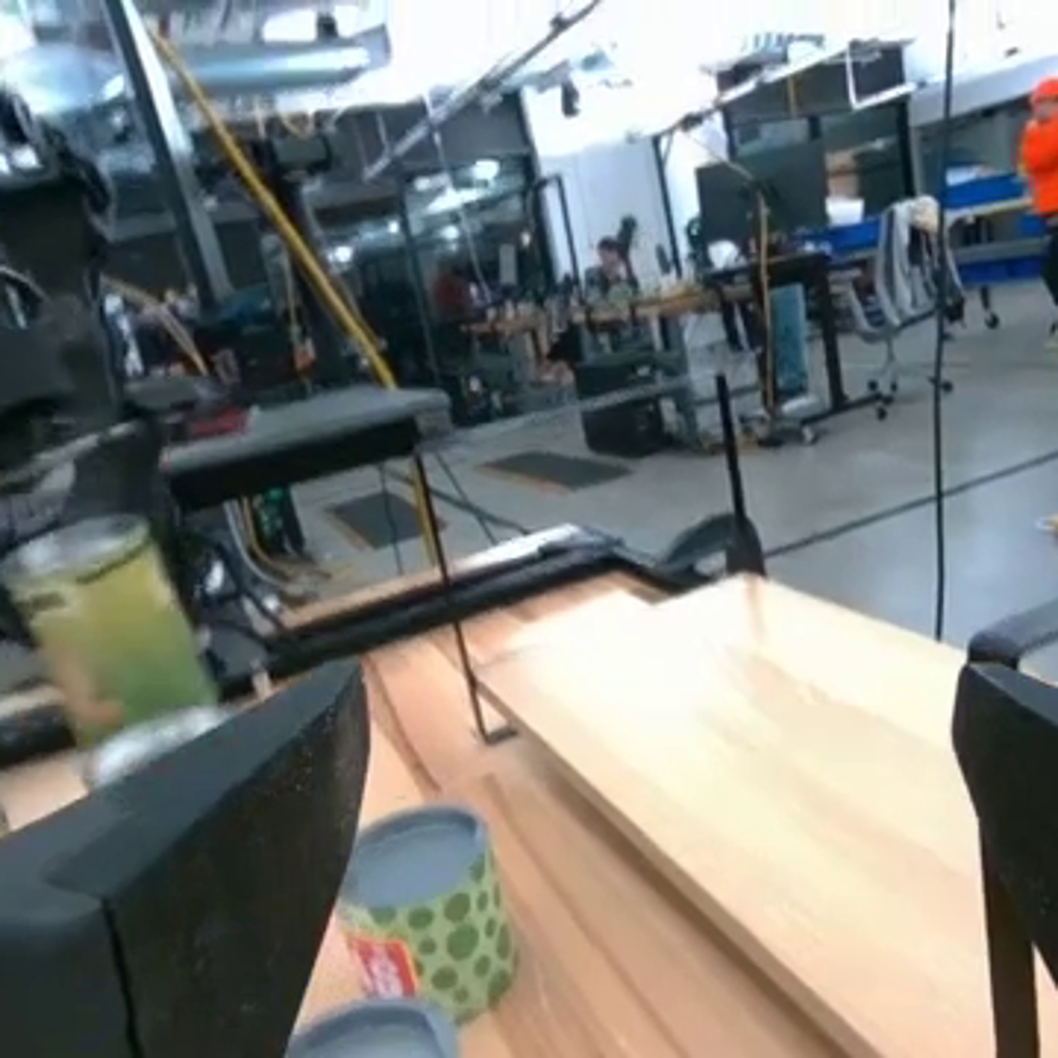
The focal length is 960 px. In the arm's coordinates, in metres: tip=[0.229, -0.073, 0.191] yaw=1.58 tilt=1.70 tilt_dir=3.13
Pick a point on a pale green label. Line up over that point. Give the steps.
Pale green label: at (127, 624)
Spot straight below the gripper: below the image
Offset right in the image ≈ -0.228 m
Offset up in the image ≈ 0.301 m
Image right, in the arm's axes = (cos(yaw), sin(yaw)) = (cos(1.58), sin(1.58)) = (-0.009, 1.000)
Image up, in the arm's axes = (-sin(yaw), cos(yaw)) = (-1.000, -0.009)
Move = offset right * image right + offset up * image up = -0.228 * (-0.009, 1.000) + 0.301 * (-1.000, -0.009) = (-0.299, -0.231) m
New position = tip + move = (0.229, -0.073) + (-0.299, -0.231) = (-0.070, -0.304) m
Distance to move = sqrt((-0.299)^2 + (-0.231)^2) = 0.378 m
Already lined up (within 0.02 m)? 0.378 >= 0.02, so no
